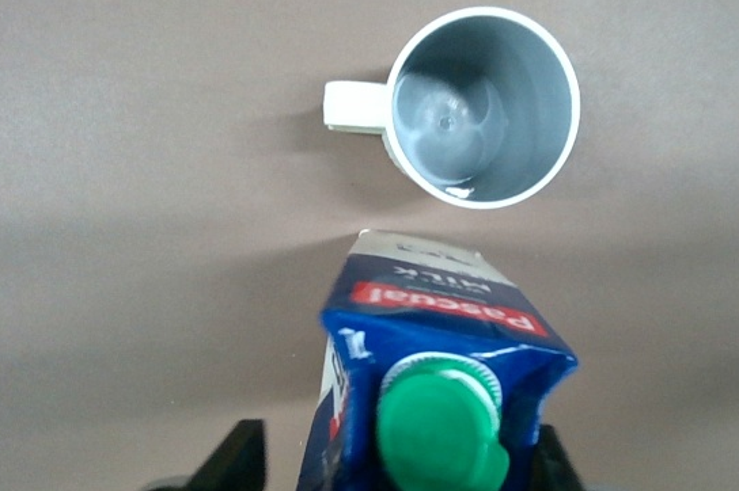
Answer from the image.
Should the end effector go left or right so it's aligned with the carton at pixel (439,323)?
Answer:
right
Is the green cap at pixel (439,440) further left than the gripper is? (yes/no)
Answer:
no
